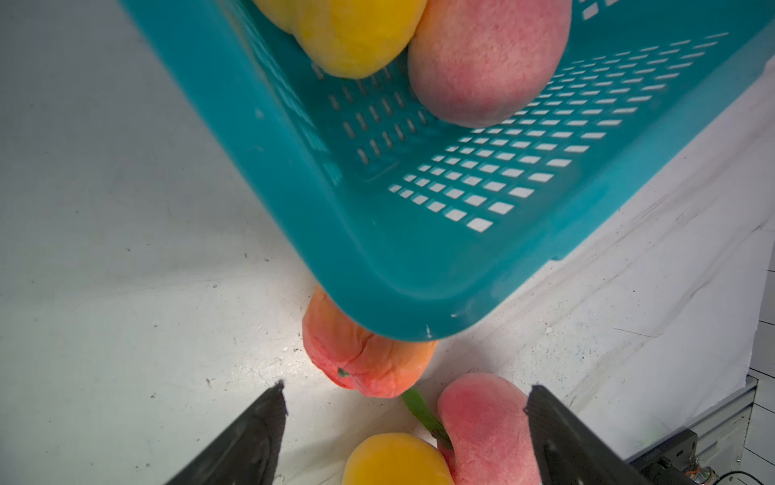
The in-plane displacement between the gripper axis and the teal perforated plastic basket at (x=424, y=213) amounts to 11 millimeters to the right and 48 millimeters up.
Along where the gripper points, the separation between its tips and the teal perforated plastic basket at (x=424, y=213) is 41 millimeters.
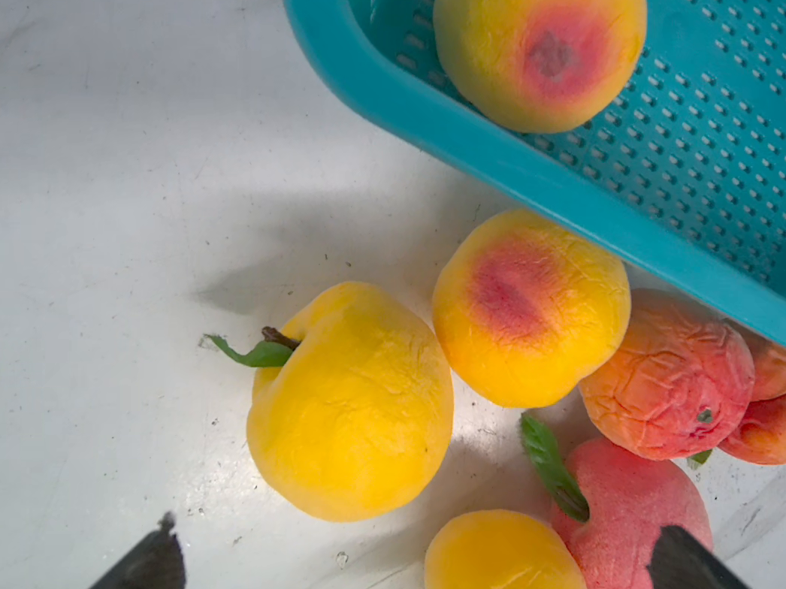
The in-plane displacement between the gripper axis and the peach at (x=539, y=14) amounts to 45 millimeters to the right and 81 millimeters up.
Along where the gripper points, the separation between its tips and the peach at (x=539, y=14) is 115 millimeters.
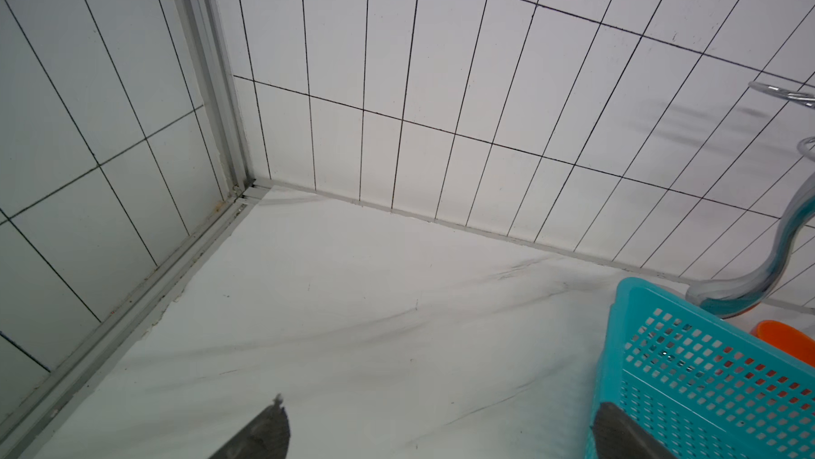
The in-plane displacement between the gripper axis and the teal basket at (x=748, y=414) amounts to 347 millimeters to the right and 217 millimeters down.
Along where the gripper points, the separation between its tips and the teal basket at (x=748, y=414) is 152 millimeters.
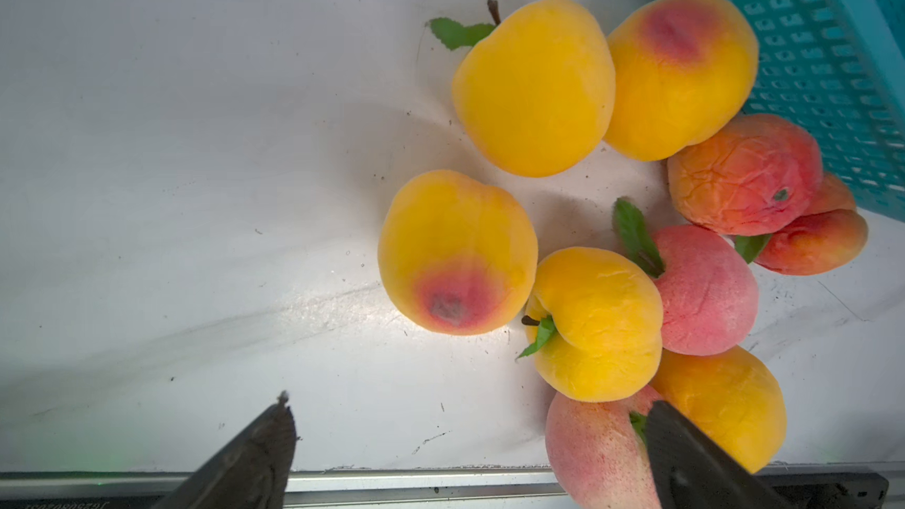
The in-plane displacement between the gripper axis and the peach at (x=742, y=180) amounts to 150 millimeters to the right and 20 millimeters up.
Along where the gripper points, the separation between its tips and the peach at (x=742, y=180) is 111 millimeters.
